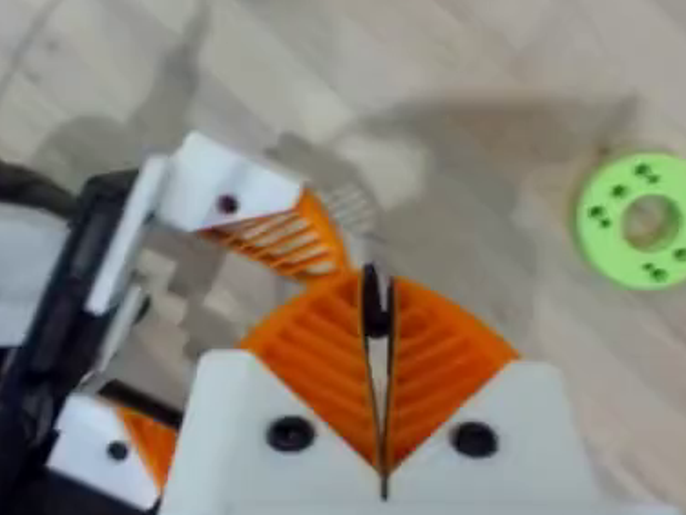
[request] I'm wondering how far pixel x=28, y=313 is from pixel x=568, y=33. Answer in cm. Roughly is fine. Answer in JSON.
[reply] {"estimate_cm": 35}
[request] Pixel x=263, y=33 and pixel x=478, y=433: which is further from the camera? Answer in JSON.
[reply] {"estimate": "pixel x=263, y=33"}
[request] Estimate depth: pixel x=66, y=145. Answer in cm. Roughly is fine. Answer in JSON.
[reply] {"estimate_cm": 47}
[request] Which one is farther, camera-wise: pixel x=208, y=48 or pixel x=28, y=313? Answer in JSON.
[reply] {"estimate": "pixel x=208, y=48"}
